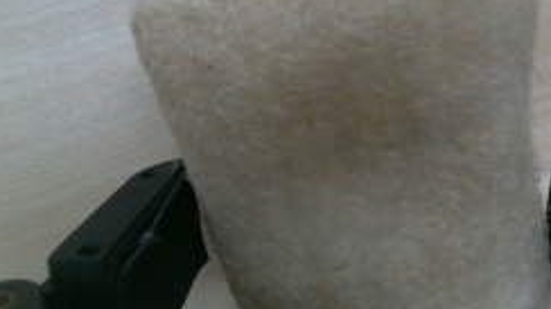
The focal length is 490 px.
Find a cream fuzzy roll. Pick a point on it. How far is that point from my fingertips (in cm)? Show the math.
Where the fingertips would meet: at (367, 188), depth ≈ 11.4 cm
Cream fuzzy roll: at (337, 59), depth ≈ 5.4 cm
Forward = object depth - fingertip depth = 5.4 - 11.4 = -6.0 cm
Right of the fingertips ≈ -0.8 cm
Down from the fingertips ≈ -1.8 cm
Total distance = sqrt(forward^2 + right^2 + down^2) = sqrt((-6.0)^2 + (-0.8)^2 + (-1.8)^2) = 6.3 cm
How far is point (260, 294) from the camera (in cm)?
7.1
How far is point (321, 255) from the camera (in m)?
0.06
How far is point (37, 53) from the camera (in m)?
0.11
